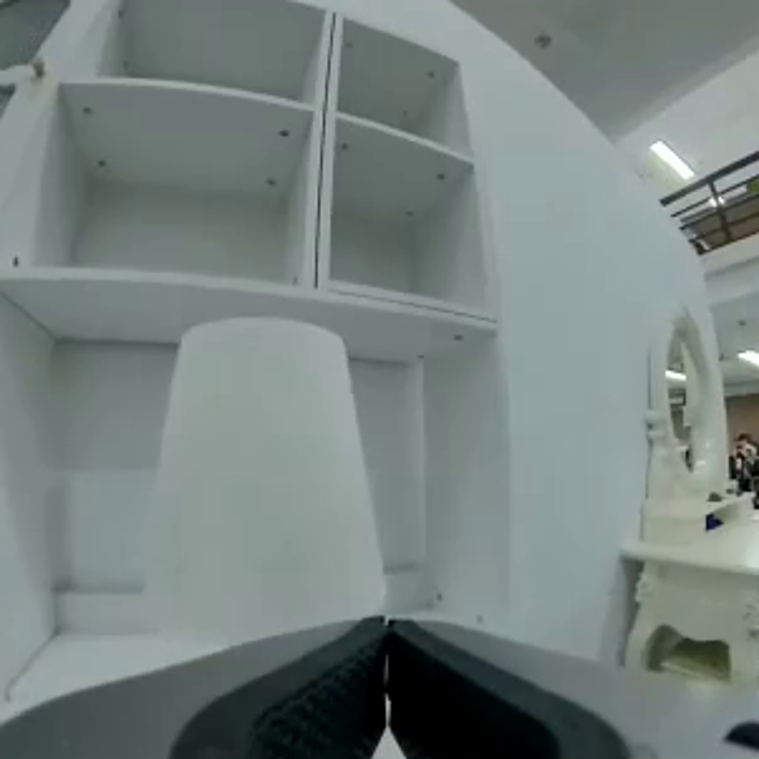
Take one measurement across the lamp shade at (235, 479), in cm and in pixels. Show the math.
Physical span ~ 12.4 cm
Opposite edges: (155, 493), (361, 458)
Apparent span = sqrt((361 - 155)**2 + (493 - 458)**2) = 209 px
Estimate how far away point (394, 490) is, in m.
0.76
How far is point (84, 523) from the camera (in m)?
0.54
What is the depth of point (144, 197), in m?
0.59
